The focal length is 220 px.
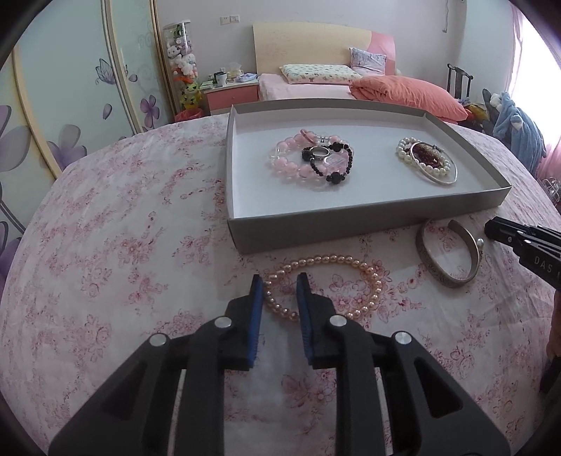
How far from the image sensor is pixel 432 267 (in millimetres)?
126

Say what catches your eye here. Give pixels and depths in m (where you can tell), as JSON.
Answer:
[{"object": "pink floral cloth", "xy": [122, 246], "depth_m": 0.150}, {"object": "silver cuff bangle", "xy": [448, 253]}, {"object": "sliding wardrobe", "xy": [52, 105]}, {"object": "orange quilt", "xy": [403, 90], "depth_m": 0.870}, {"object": "grey tray", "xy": [367, 224], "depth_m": 0.138}, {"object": "pink nightstand", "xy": [230, 94], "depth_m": 1.539}]

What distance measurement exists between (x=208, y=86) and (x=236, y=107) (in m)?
1.662

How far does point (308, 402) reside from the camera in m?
0.085

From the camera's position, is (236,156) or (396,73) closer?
(236,156)

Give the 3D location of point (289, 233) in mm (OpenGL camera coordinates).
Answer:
(6, -3, -132)

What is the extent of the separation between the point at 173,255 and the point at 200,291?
0.125ft

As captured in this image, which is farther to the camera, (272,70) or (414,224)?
(272,70)

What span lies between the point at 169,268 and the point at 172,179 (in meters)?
0.109

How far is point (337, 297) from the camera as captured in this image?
123mm

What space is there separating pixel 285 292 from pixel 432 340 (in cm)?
10.3

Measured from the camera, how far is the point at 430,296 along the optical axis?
116 mm

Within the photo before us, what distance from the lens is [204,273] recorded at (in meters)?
0.135

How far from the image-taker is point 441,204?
0.444 feet

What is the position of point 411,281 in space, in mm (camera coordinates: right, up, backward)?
(90, -36, -125)

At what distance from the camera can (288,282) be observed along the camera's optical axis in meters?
0.131

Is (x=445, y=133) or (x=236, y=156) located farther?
(x=445, y=133)

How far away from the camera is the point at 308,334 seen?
0.243 feet
